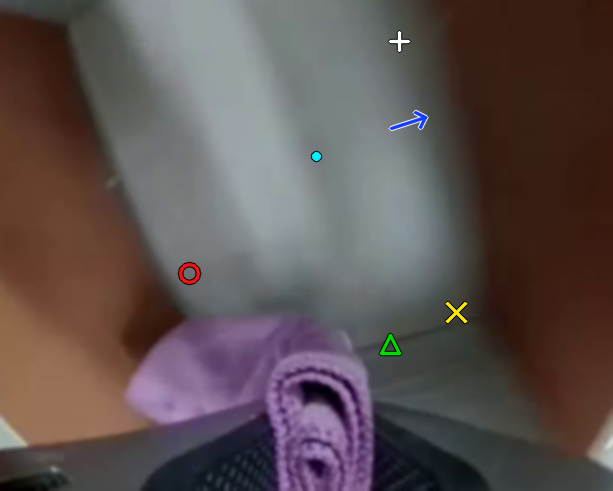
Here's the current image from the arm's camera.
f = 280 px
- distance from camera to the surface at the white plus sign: 4.7 inches
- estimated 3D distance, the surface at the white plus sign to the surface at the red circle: 7.6 inches
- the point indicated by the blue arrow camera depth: 5.2 inches
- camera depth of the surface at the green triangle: 7.5 inches
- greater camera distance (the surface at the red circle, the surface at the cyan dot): the surface at the red circle
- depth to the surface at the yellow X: 7.0 inches
